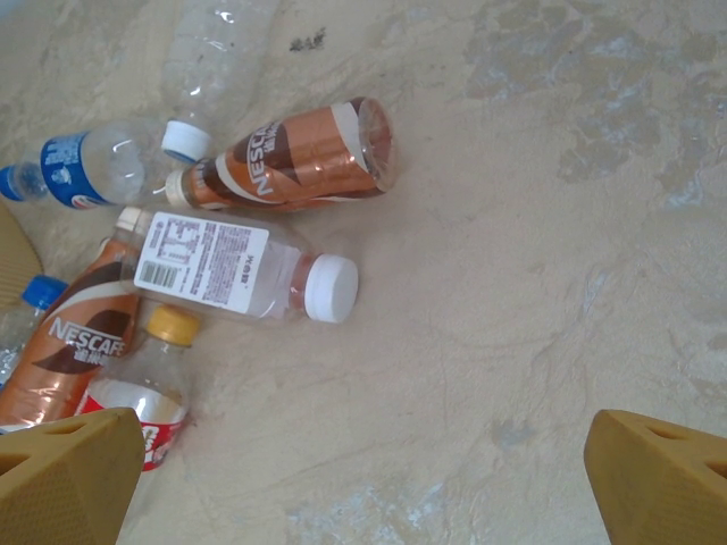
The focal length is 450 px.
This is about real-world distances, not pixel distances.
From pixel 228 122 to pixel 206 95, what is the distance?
30 millimetres

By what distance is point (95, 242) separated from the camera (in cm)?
37.0

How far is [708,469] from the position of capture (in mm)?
67

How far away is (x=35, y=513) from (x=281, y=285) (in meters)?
0.200

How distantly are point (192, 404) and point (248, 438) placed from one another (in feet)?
0.165

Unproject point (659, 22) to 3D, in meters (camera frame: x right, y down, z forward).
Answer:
(0.178, -0.148, 0.265)

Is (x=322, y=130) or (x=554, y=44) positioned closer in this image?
(x=322, y=130)

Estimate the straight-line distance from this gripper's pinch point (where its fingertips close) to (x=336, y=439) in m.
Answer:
0.193

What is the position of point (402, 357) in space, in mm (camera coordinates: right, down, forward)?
(25, 53, 271)

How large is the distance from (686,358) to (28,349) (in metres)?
0.386

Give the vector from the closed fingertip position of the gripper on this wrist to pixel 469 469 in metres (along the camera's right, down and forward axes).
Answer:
(0.060, 0.077, 0.153)

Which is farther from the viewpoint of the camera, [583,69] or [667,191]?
[583,69]

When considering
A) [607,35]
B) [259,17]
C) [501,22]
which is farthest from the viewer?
[259,17]

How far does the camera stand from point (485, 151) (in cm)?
28.2

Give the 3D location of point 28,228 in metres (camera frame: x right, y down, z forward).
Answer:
(-0.299, -0.037, 0.399)

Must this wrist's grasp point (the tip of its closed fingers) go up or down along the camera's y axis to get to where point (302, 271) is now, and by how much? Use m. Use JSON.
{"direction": "up", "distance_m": 0.033}

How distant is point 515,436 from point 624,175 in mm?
160

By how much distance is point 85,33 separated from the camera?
433 mm

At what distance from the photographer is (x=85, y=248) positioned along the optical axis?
14.65 inches

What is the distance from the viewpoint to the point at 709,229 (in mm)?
235

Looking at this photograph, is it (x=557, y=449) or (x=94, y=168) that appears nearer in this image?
(x=557, y=449)

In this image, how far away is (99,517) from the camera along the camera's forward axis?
8.1 cm

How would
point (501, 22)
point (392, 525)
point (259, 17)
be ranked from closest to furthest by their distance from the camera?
point (392, 525) → point (501, 22) → point (259, 17)

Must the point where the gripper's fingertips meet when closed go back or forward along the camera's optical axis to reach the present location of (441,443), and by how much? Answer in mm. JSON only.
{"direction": "forward", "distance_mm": 160}

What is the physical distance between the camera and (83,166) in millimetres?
312

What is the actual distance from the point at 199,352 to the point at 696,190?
32.3 centimetres

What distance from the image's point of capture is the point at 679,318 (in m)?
0.231
